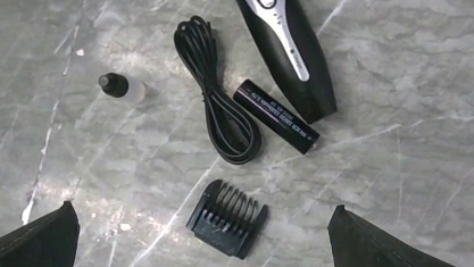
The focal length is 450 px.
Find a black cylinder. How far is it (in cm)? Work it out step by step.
Position in the image: (276, 115)
Edge pixels: (237, 87), (313, 145)
Apparent size = sqrt((313 - 237)**2 + (145 - 87)**2) = 96 px
Real size ~ 6.6 cm
Distance from the camera = focal length * real size / apparent size = 450 * 6.6 / 96 = 30.9 cm
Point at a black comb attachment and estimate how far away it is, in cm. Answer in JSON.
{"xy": [229, 218], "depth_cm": 32.2}
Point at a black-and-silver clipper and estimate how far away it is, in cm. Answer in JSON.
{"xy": [272, 13], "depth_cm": 28.3}
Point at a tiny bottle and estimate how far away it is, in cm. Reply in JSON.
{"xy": [119, 86], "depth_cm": 30.5}
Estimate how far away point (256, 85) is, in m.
0.313
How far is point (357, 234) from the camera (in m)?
0.121
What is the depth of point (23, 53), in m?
0.365
